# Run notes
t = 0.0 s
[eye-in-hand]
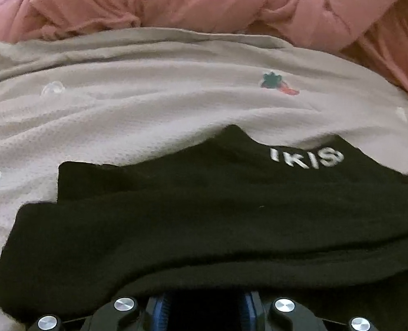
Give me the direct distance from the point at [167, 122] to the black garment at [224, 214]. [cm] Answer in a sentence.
Between the point at [167, 122] and the black garment at [224, 214], the distance is 13.2 cm.
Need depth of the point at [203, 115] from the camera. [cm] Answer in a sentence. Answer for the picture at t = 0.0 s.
The point at [203, 115] lies at roughly 25.9 cm from the camera.
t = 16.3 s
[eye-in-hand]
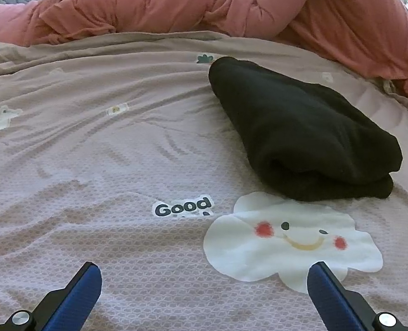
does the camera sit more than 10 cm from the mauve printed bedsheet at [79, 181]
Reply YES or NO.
YES
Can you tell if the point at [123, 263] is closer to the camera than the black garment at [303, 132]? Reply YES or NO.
YES
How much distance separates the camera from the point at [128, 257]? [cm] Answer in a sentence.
The depth of the point at [128, 257] is 15.5 cm.
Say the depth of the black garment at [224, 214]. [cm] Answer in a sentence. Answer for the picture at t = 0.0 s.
In camera coordinates, the black garment at [224, 214] has a depth of 14.4 cm.
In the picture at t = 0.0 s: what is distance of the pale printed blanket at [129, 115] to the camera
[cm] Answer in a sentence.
From the lens, the pale printed blanket at [129, 115] is about 24.1 cm away.
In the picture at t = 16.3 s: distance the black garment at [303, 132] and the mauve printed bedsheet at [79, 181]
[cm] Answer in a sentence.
Between the black garment at [303, 132] and the mauve printed bedsheet at [79, 181], the distance is 20.3 cm.
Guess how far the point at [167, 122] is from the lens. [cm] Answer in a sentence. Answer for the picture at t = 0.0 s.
In camera coordinates, the point at [167, 122] has a depth of 24.5 cm.
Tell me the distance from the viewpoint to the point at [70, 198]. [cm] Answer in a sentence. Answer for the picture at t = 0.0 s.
The point at [70, 198] appears at a camera distance of 15.2 cm.
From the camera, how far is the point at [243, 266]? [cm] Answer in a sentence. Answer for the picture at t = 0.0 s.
The distance between the lens and the point at [243, 266] is 10.7 cm.
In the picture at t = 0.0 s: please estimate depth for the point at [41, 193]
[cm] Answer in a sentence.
Measured from the camera, the point at [41, 193] is 16.7 cm away.
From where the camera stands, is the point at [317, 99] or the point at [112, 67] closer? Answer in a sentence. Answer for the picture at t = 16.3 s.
Of the point at [317, 99] and the point at [112, 67], the camera is closer to the point at [317, 99].
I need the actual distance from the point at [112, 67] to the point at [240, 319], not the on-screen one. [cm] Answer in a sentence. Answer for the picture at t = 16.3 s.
A string stretched from the point at [112, 67] to the point at [240, 319] would measure 46.6 cm.
